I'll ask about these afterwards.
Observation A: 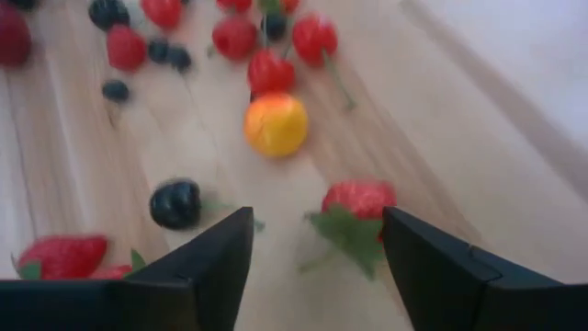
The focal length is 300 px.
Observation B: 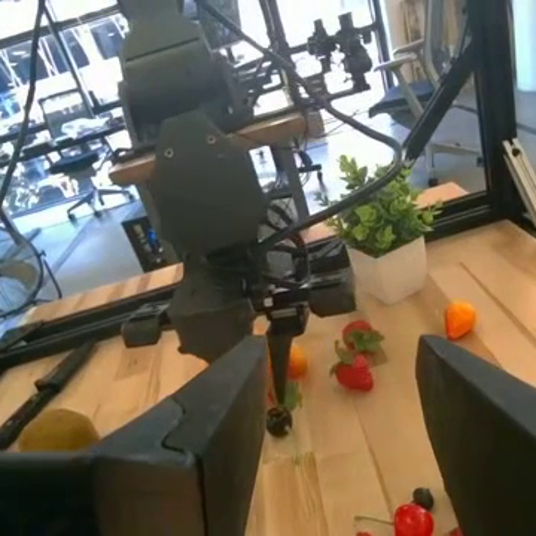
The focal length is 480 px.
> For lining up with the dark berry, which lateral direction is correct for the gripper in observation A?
left
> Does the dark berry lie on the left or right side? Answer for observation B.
right
